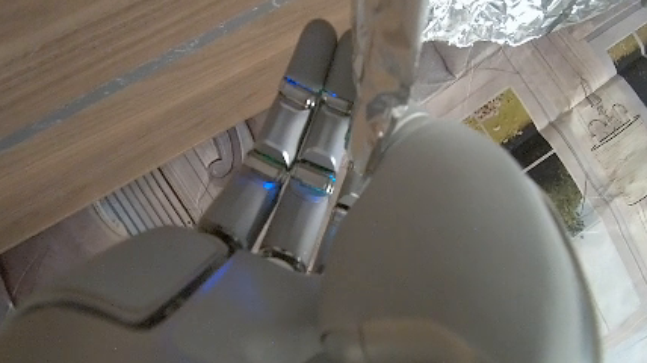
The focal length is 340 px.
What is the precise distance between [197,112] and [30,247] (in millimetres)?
333

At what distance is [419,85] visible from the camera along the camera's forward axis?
1.873ft

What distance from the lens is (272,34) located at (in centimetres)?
35.2

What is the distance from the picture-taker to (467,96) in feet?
1.845

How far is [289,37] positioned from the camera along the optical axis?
378mm

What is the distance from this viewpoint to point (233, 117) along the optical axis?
0.516 metres

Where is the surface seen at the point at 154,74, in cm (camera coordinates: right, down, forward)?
(-14.4, -8.5, 31.0)

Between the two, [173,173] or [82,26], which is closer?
[82,26]

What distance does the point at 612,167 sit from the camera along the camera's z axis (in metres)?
0.519

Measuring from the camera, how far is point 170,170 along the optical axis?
56.0 cm

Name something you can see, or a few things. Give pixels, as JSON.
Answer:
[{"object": "foil", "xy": [389, 18]}]

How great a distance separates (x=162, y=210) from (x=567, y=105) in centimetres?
68.7

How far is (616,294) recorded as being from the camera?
0.503 metres

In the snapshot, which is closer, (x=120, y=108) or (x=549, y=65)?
(x=120, y=108)

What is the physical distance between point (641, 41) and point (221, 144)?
755mm

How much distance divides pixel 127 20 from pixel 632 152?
2.333 feet

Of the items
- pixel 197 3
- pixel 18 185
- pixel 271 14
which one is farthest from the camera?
pixel 18 185

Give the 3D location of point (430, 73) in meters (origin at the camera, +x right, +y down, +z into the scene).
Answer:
(0.185, -0.171, 0.569)
